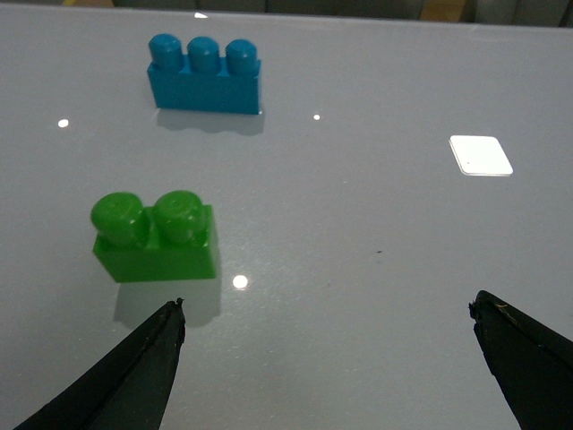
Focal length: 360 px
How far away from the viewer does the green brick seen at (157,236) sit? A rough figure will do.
approx. 8 in

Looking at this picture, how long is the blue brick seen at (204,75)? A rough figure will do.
approx. 4 in

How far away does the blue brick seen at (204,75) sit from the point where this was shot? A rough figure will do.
approx. 12 in

